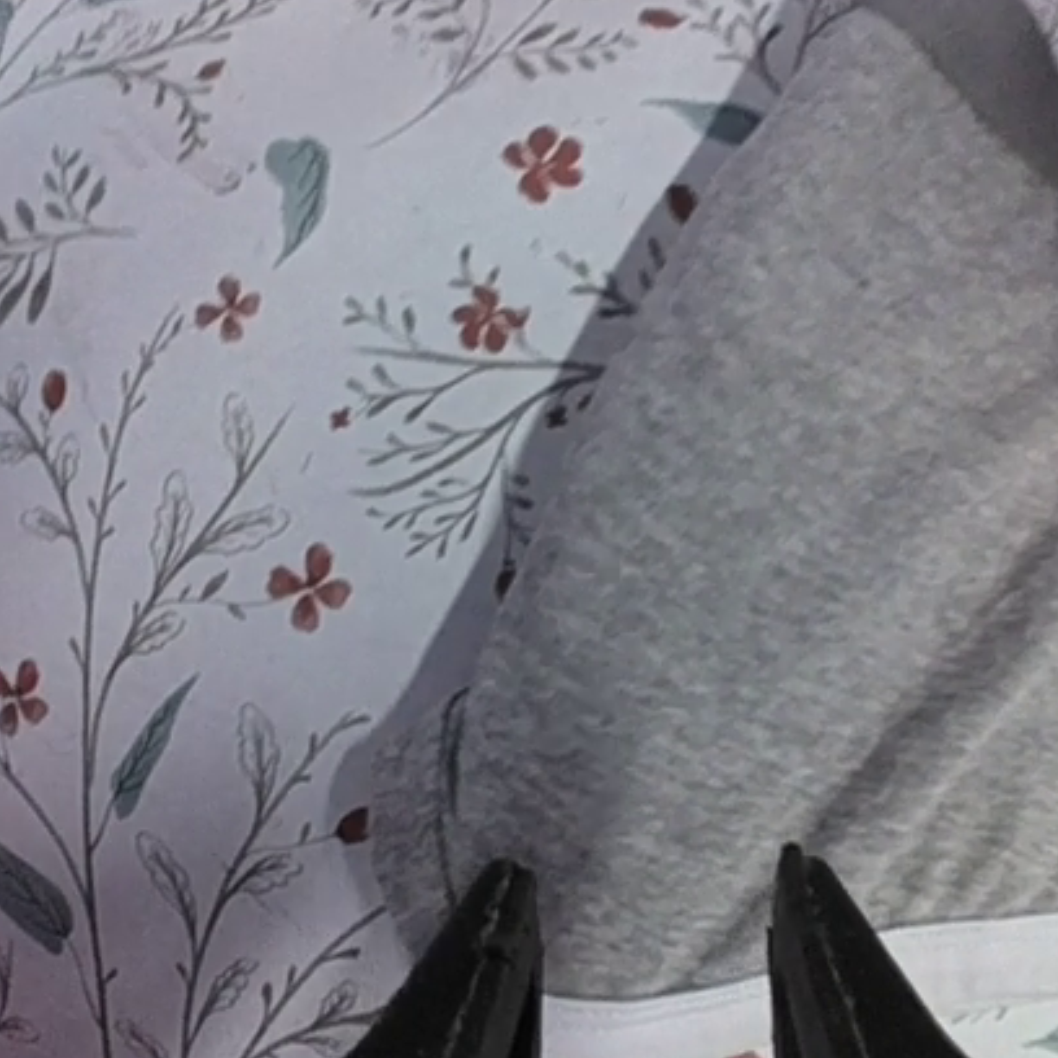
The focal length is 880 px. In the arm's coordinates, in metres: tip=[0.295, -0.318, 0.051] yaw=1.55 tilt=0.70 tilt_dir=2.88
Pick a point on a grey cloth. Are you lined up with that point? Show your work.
Grey cloth: pixel (916, 574)
Where the gripper would land if it went straight down: (613, 836)
Offset right in the picture: about 0.055 m
Offset up in the picture: about 0.042 m
Picture right, in the arm's axes = (cos(yaw), sin(yaw)) = (cos(1.55), sin(1.55)) = (0.021, 1.000)
Picture up, in the arm's axes = (-sin(yaw), cos(yaw)) = (-1.000, 0.021)
Move = offset right * picture right + offset up * picture up = 0.055 * (0.021, 1.000) + 0.042 * (-1.000, 0.021) = (-0.041, 0.056) m
Target = tip + move = (0.295, -0.318) + (-0.041, 0.056) = (0.254, -0.262) m
Length of the move = sqrt((-0.041)^2 + 0.056^2) = 0.069 m
Lined up (within 0.02 m)? 0.069 >= 0.02, so no
